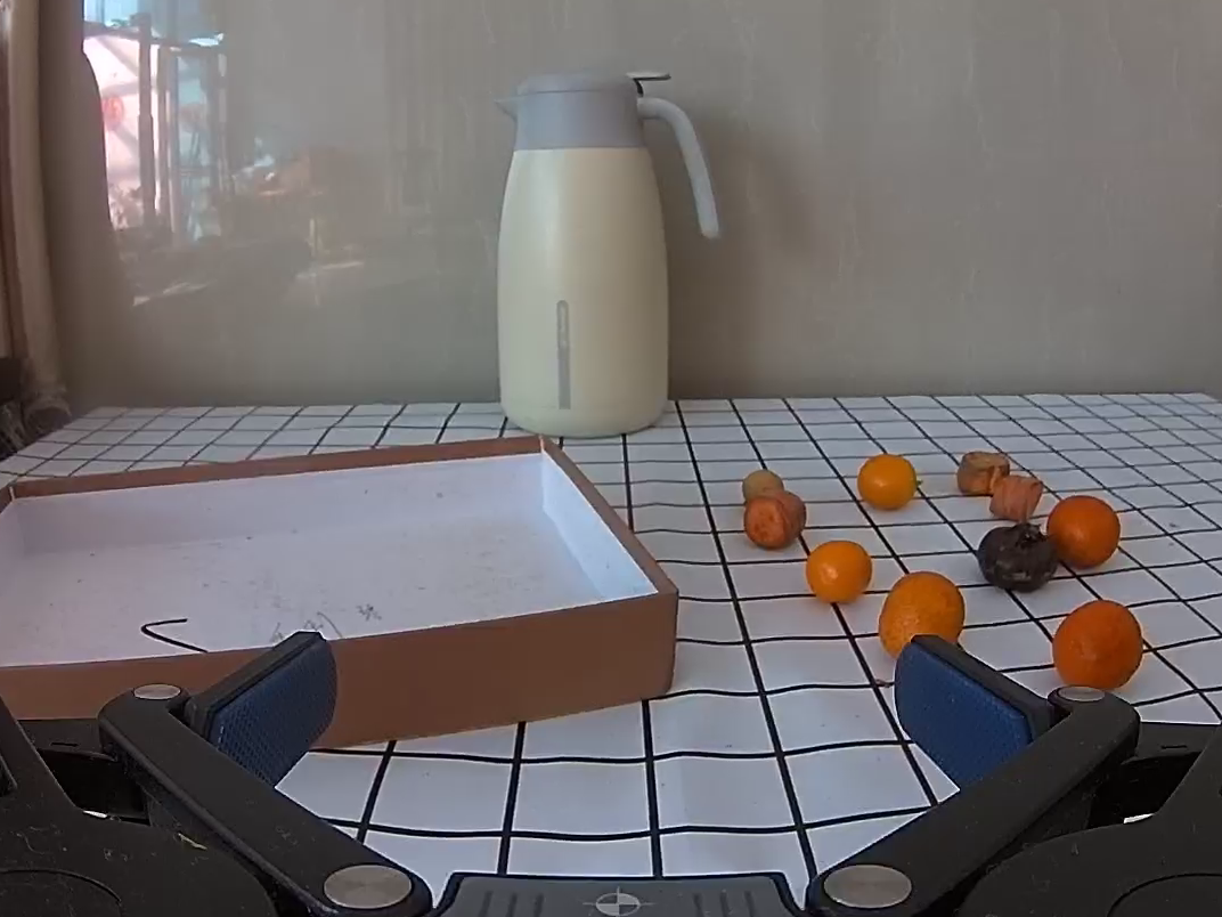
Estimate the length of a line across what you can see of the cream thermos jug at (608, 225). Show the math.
Physical size ≈ 26.6 cm
Endpoints: (608, 74), (608, 433)
Size in pixels = 433 - 74 = 359 px
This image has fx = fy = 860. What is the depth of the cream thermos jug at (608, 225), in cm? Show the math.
Depth = focal length · physical size / size in pixels = 860 · 26.6 / 359 = 63.7 cm
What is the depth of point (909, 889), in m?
0.060
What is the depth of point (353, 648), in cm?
27.6
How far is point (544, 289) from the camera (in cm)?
61.0
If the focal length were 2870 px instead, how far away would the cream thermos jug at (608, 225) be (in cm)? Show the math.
Depth = focal length · physical size / size in pixels = 2870 · 26.6 / 359 = 212.7 cm
